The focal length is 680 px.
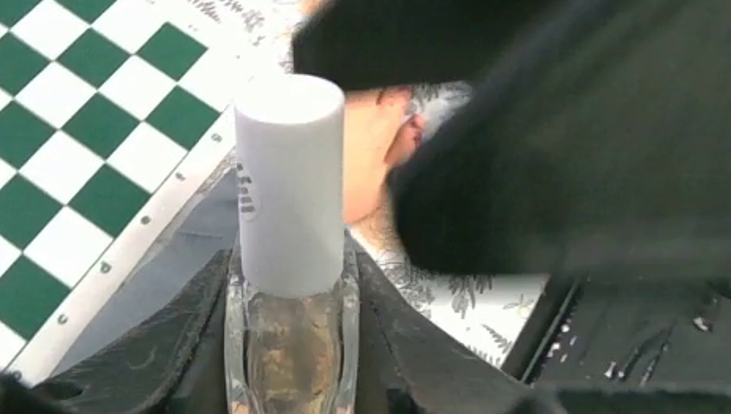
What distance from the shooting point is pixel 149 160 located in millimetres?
418

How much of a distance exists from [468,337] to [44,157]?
284 millimetres

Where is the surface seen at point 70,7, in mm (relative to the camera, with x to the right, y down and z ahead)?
(-204, -138, 446)

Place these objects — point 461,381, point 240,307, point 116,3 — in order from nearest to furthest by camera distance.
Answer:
point 461,381 < point 240,307 < point 116,3

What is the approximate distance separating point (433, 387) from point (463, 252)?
0.084ft

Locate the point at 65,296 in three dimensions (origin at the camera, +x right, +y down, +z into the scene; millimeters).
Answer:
(-170, 51, 372)

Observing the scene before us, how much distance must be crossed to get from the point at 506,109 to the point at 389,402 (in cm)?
4.0

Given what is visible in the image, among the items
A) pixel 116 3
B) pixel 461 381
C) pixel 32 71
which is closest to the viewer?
pixel 461 381

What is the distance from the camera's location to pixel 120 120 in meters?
0.423

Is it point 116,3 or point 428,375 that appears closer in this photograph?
point 428,375

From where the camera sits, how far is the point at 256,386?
0.344 feet

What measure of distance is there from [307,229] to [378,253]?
1.114 feet

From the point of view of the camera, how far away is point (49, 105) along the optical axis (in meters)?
0.415

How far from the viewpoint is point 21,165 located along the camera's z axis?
0.395 m

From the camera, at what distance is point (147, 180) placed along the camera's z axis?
1.354 ft

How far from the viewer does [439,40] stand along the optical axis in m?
0.120

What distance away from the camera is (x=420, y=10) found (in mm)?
117

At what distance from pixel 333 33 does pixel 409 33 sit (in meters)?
0.013

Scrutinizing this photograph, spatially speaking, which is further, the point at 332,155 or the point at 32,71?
the point at 32,71

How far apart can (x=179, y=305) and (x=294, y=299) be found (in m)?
0.020

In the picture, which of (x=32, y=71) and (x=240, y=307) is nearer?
(x=240, y=307)

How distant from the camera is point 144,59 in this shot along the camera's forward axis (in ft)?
1.463

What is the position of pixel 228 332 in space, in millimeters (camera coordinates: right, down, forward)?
(-21, 19, 104)
